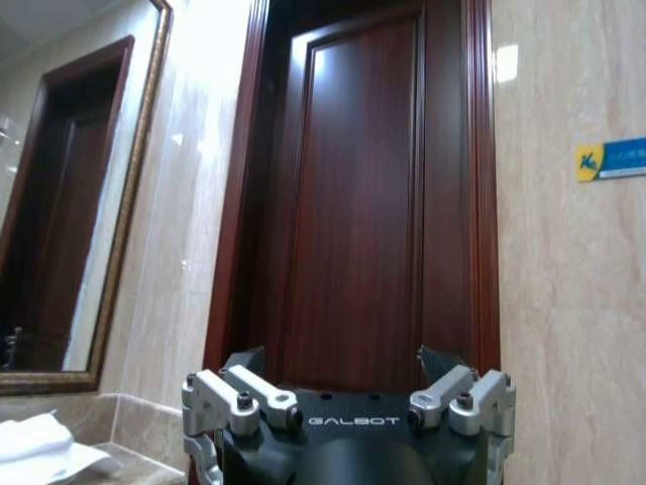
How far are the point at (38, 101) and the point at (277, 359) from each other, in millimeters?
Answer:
around 1776 millimeters
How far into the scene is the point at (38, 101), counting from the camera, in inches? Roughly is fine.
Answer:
around 69 inches
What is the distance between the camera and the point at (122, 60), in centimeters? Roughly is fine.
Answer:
around 152 centimeters
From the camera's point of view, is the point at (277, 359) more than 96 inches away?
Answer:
no
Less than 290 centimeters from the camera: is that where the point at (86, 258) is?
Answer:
yes
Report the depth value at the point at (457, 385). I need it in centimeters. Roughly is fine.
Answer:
around 14 centimeters
